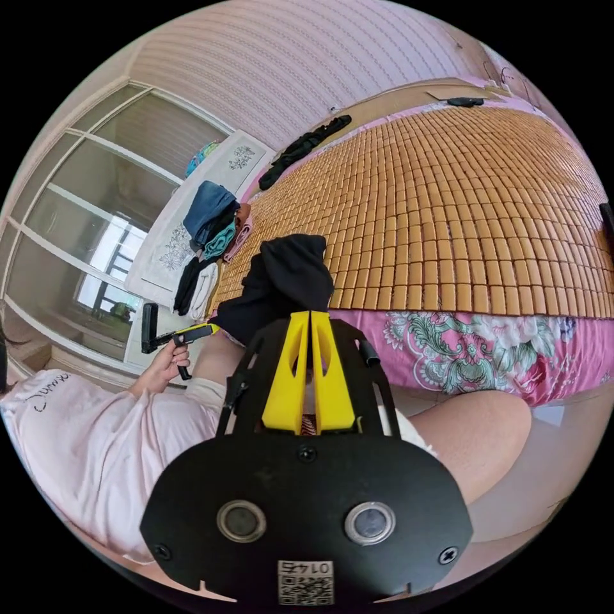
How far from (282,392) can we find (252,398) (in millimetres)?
12

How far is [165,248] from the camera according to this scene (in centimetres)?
100.5

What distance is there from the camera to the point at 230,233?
2.613 feet

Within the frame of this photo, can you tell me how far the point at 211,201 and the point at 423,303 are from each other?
3.068 ft

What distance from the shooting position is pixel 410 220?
0.28m

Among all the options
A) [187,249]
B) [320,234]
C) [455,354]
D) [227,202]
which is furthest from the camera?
[187,249]

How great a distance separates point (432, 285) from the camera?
0.744 feet

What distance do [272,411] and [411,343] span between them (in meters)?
0.24

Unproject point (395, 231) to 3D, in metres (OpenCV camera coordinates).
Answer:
(0.175, -0.156, 0.300)

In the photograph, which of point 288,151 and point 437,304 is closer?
point 437,304

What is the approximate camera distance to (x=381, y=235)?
31.9 centimetres

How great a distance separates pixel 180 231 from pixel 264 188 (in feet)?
2.25

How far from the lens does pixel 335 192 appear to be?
493mm

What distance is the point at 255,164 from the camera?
4.579 feet

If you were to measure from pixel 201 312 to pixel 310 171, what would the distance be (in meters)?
0.85

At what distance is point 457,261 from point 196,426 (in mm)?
507

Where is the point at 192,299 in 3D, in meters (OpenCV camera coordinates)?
(-0.538, -0.069, 0.773)

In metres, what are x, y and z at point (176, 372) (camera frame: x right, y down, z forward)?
(-0.307, 0.142, 0.355)

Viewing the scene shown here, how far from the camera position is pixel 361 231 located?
1.183 feet

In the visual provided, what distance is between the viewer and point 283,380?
0.07m

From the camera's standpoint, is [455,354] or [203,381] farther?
[203,381]

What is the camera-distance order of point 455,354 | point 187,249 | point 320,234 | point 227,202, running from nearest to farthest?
point 455,354 → point 320,234 → point 227,202 → point 187,249

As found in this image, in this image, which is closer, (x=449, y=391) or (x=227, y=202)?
(x=449, y=391)
